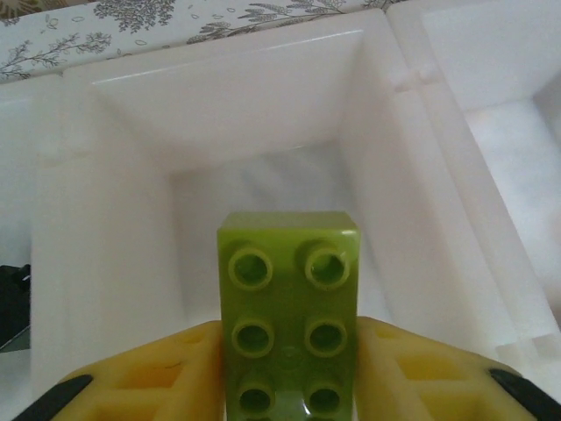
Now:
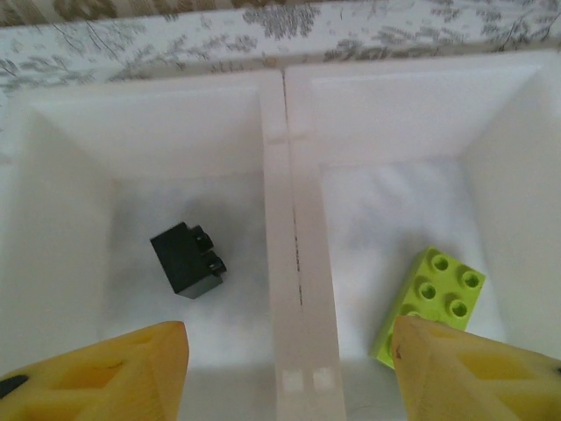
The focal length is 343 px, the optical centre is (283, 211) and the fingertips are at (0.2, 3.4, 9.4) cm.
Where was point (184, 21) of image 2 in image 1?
[27, 23]
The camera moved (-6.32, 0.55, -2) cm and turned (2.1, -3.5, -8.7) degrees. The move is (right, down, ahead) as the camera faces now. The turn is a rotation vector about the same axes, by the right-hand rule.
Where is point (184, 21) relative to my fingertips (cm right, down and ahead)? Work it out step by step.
Match in image 1: (27, 23)
Lens distortion: small
Without the rotation = (27, 23) rotated by (-2.1, 3.5, 8.7) degrees = (91, 13)
Parallax in x = 91 - 184 = -93 px
Pixels from centre = 91 - 283 = -192 px
Depth = (focal length * move right - pixels from centre * move ahead) / parallax = (343 * (-6.32) - (-192) * (-2)) / (-93) = (-2167.76 - 384) / (-93) = -2551.76 / (-93) = 27.4 cm
Right of the camera ≈ -8.0 cm
Down from the camera ≈ -15.3 cm
Offset = (right, down, depth) - fingertips = (-8.0, -15.3, 27.4) - (0.2, 3.4, 9.4) = (-8.2, -18.7, 18.0) cm
Would the fingertips close on that exact spot? no
